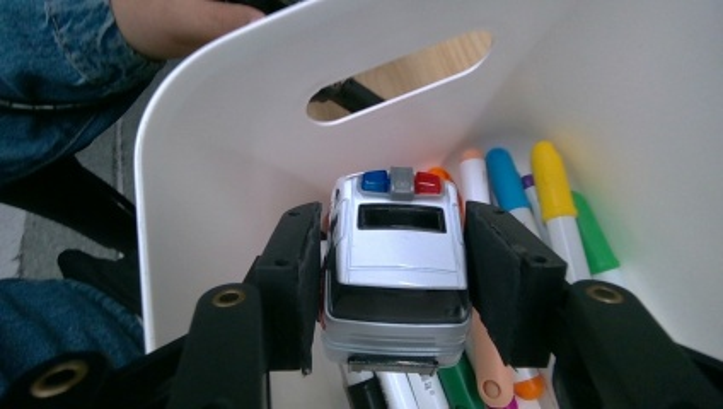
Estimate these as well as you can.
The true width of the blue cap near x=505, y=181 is 1.6 centimeters.
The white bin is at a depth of 15.2 centimeters.
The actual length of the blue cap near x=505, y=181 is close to 3.6 centimeters.
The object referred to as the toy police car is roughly 5.1 centimeters long.
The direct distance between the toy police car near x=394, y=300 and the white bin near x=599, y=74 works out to 13.5 centimeters.
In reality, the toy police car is 3.3 centimeters wide.
